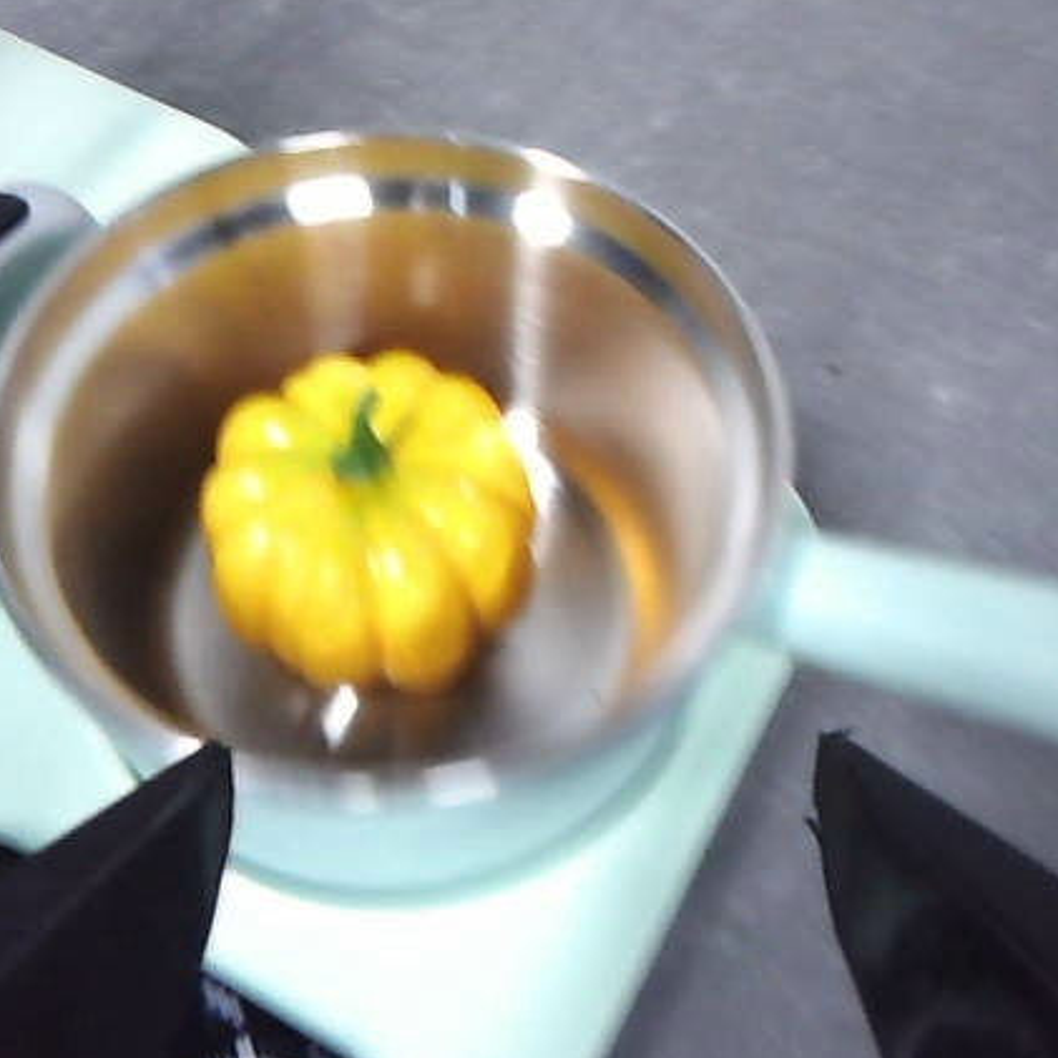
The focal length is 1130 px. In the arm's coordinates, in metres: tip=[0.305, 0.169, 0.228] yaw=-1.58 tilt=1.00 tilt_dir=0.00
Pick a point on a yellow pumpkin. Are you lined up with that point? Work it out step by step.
Yellow pumpkin: at (368, 513)
Where the gripper would land if lowered vertically: (523, 1046)
Gap right in the picture: about -0.035 m
Gap up in the picture: about 0.097 m
Picture right, in the arm's axes = (cos(yaw), sin(yaw)) = (cos(-1.58), sin(-1.58)) = (-0.009, -1.000)
Picture up, in the arm's axes = (-sin(yaw), cos(yaw)) = (1.000, -0.009)
Move = gap right * picture right + gap up * picture up = -0.035 * (-0.009, -1.000) + 0.097 * (1.000, -0.009) = (0.097, 0.034) m
New position = tip + move = (0.305, 0.169) + (0.097, 0.034) = (0.402, 0.203) m
Length of the move = sqrt(0.097^2 + 0.034^2) = 0.103 m
Lined up (within 0.02 m)? 0.103 >= 0.02, so no
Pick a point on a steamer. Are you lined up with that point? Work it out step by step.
Steamer: at (425, 820)
Where the gripper would land if lowered vertically: (523, 1046)
Gap right in the picture: about -0.017 m
Gap up in the picture: about 0.020 m
Picture right, in the arm's axes = (cos(yaw), sin(yaw)) = (cos(-1.58), sin(-1.58)) = (-0.009, -1.000)
Picture up, in the arm's axes = (-sin(yaw), cos(yaw)) = (1.000, -0.009)
Move = gap right * picture right + gap up * picture up = -0.017 * (-0.009, -1.000) + 0.020 * (1.000, -0.009) = (0.020, 0.017) m
New position = tip + move = (0.305, 0.169) + (0.020, 0.017) = (0.325, 0.186) m
Length of the move = sqrt(0.020^2 + 0.017^2) = 0.026 m
Lined up (within 0.02 m)? 0.026 >= 0.02, so no
